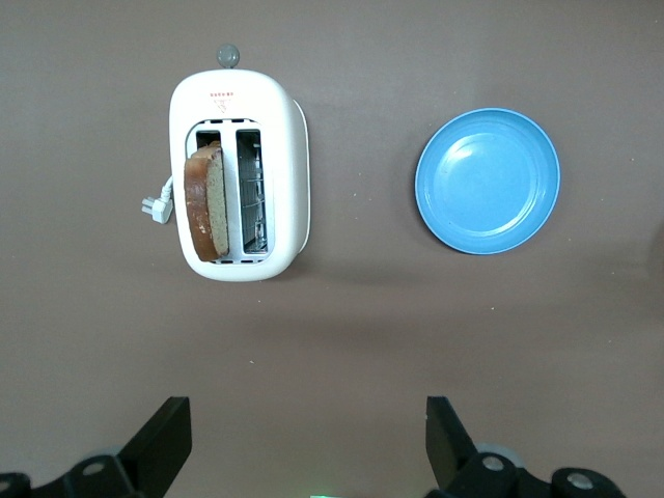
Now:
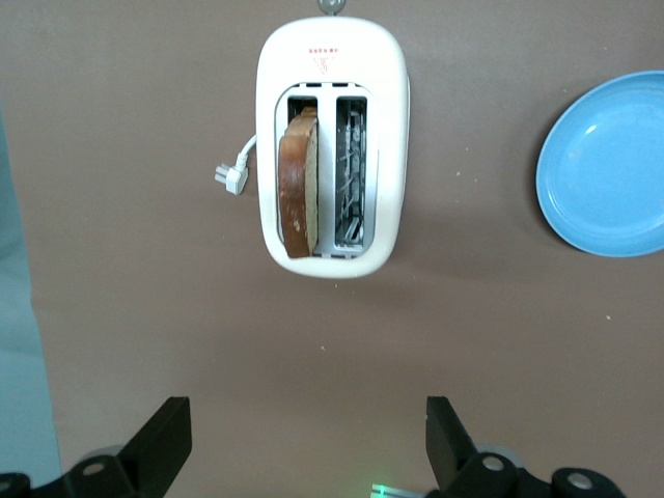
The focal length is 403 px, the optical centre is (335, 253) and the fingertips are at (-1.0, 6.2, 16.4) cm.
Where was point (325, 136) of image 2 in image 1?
[228, 162]
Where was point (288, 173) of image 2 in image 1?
[192, 186]
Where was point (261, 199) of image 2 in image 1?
[178, 217]
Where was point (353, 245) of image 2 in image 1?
[259, 252]
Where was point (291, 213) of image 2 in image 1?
[196, 218]
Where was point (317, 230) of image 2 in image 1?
[228, 240]
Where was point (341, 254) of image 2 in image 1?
[250, 259]
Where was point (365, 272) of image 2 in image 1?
[272, 273]
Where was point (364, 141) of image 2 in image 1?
[262, 164]
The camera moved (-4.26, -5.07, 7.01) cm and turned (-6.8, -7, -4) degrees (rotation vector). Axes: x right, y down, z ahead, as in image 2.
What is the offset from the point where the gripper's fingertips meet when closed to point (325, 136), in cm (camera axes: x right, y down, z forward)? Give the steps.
Same point in image 1: (228, 162)
Lens distortion: small
Corrected for the turn = (228, 162) rotated by (6.8, 7, 4) degrees = (285, 107)
Shift in x = 285 - 325 = -40 px
Pixels from centre = 285 - 335 = -50 px
Depth = (focal length * move right - pixels from centre * move ahead) / shift = (403 * (-4.26) - (-50) * 7.01) / (-40) = (-1716.78 - (-350.5)) / (-40) = -1366.28 / (-40) = 34.2 cm
Right of the camera = (x - centre x) * depth / focal length = (325 - 335) * 34.2 / 403 = -0.8 cm
Down from the camera = (y - centre y) * depth / focal length = (136 - 253) * 34.2 / 403 = -9.9 cm
Offset = (right, down, depth) - fingertips = (-0.8, -9.9, 34.2) - (-1.0, 6.2, 16.4) = (0.2, -16.1, 17.8) cm
Between the fingers? no
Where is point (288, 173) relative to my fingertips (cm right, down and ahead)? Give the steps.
Same point in image 1: (192, 186)
Lens distortion: small
Corrected for the turn = (192, 186) rotated by (6.8, 7, 4) degrees = (249, 131)
Shift in y = 131 - 173 = -42 px
Pixels from centre = 131 - 253 = -122 px
Depth = (focal length * move down - pixels from centre * move ahead) / shift = (403 * (-5.07) - (-122) * 7.01) / (-42) = (-2043.21 - (-855.22)) / (-42) = -1187.99 / (-42) = 28.3 cm
Right of the camera = (x - centre x) * depth / focal length = (288 - 335) * 28.3 / 403 = -3.3 cm
Down from the camera = (y - centre y) * depth / focal length = (173 - 253) * 28.3 / 403 = -5.6 cm
Offset = (right, down, depth) - fingertips = (-3.3, -5.6, 28.3) - (-1.0, 6.2, 16.4) = (-2.3, -11.8, 11.9) cm
Between the fingers? no
